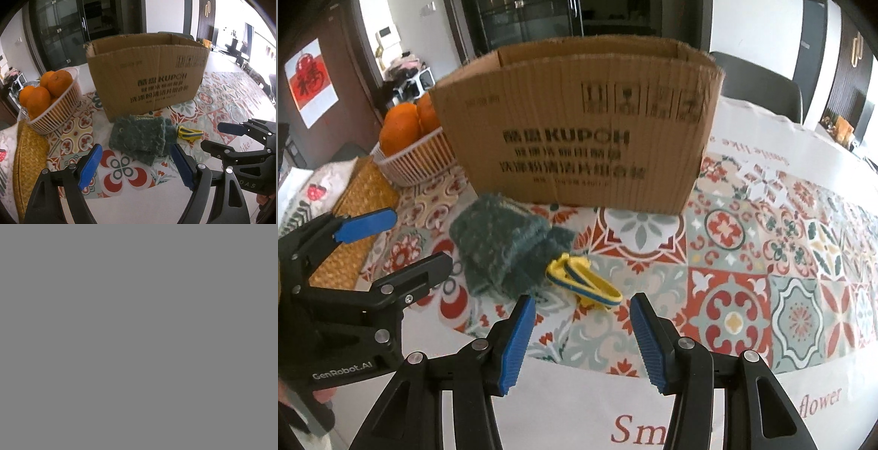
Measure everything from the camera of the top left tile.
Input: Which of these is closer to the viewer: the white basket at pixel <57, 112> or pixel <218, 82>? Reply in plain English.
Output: Of the white basket at pixel <57, 112> and pixel <218, 82>, the one in front from the camera's view is the white basket at pixel <57, 112>.
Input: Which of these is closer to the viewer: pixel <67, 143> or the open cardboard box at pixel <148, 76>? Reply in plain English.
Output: Of pixel <67, 143> and the open cardboard box at pixel <148, 76>, the one in front from the camera's view is the open cardboard box at pixel <148, 76>.
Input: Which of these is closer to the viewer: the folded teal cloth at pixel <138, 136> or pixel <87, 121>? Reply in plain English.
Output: Of the folded teal cloth at pixel <138, 136> and pixel <87, 121>, the one in front from the camera's view is the folded teal cloth at pixel <138, 136>.
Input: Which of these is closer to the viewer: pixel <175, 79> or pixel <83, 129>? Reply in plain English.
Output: Of pixel <175, 79> and pixel <83, 129>, the one in front from the camera's view is pixel <175, 79>.
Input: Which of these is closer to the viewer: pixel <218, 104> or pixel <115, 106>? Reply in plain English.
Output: Of pixel <218, 104> and pixel <115, 106>, the one in front from the camera's view is pixel <115, 106>.
